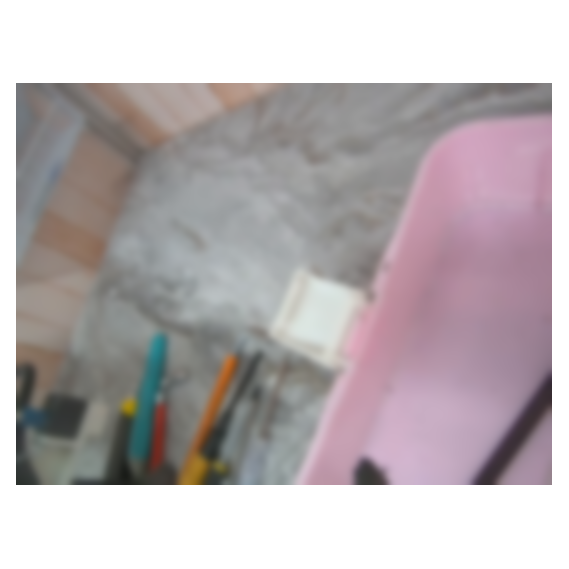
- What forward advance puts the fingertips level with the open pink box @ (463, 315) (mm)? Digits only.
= 124
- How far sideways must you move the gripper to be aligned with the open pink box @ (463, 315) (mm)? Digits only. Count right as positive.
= +143
